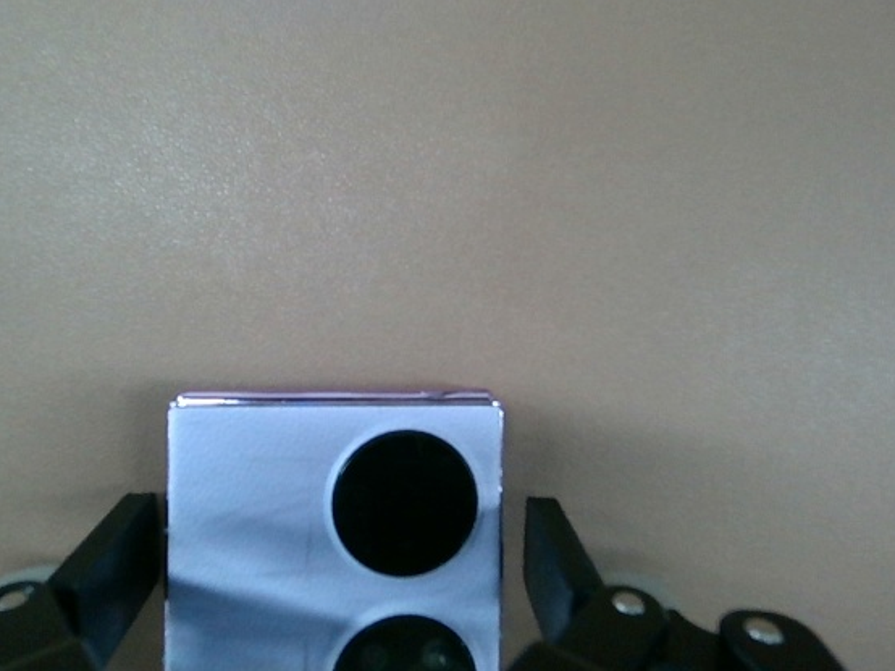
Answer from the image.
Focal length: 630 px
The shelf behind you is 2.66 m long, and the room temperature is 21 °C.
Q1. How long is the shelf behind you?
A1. 2.66 m

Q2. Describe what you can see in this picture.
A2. A squarish lilac-white device with black circles on it, like a folded phone, sits between two black gripper fingers over a plain beige surface.

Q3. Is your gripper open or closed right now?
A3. Open, with its fingers apart.

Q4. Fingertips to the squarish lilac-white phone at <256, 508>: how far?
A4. 0.037m.

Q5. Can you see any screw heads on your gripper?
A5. Yes, there are silver screw heads on it.

